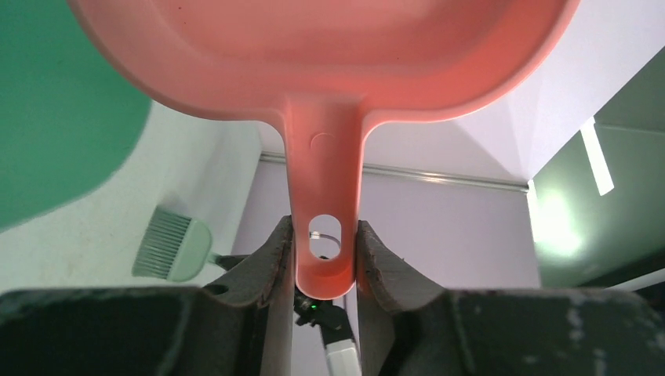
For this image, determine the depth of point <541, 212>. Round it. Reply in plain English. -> Depth: 214 cm.
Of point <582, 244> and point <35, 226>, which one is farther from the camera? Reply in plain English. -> Point <582, 244>.
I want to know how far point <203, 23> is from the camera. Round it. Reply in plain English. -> Looks like 11 cm.
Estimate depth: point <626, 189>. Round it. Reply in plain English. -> It's 191 cm away.
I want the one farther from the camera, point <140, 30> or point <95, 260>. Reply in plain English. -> Farther: point <95, 260>
